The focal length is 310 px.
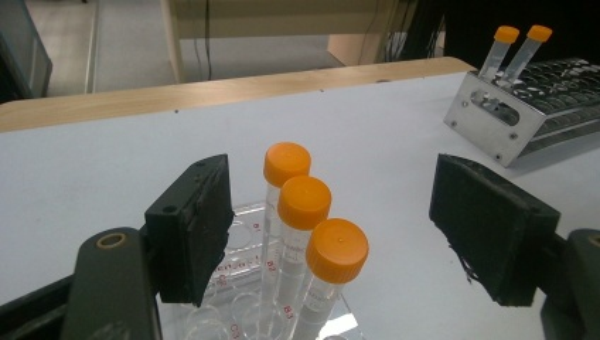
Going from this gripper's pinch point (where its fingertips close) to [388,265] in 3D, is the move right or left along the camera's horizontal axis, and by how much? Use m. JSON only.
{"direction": "right", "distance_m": 0.060}

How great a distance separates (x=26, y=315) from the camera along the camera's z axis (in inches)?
2.11

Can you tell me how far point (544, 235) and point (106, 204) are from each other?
28.3 centimetres

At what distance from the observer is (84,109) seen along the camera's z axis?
1.239 ft

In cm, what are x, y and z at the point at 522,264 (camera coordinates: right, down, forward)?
(5.2, 2.2, 7.1)

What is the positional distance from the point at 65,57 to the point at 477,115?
226.6 centimetres

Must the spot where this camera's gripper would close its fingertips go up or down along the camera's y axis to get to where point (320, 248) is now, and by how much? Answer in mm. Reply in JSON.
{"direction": "down", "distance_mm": 25}

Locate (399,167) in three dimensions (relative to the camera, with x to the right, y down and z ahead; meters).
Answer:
(0.109, -0.002, 0.335)

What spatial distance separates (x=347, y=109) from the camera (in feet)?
1.348

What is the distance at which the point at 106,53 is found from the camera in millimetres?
1946

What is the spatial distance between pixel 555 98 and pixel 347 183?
0.257m

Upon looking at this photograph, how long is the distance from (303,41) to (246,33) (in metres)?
1.131

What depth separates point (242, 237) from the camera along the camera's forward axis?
243 mm

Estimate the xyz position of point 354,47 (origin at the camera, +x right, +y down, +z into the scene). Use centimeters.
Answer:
(36.4, -81.2, 203.3)

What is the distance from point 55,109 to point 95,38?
2189 mm

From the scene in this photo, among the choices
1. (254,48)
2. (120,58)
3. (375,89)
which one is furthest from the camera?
(254,48)

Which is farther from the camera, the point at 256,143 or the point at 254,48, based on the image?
the point at 254,48

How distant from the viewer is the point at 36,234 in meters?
0.225

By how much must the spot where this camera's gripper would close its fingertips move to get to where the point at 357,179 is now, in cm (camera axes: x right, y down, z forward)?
(4.9, 0.7, 20.1)

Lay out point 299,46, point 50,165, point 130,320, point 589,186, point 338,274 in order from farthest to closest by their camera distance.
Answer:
point 299,46
point 589,186
point 50,165
point 338,274
point 130,320

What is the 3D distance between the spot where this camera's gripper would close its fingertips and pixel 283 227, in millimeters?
32

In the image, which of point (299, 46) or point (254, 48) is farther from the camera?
point (299, 46)

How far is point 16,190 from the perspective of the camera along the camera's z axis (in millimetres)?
252

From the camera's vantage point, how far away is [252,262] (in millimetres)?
220

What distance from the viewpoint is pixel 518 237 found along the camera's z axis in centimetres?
6.9

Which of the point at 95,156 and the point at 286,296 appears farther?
the point at 95,156

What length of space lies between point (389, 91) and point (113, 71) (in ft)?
6.077
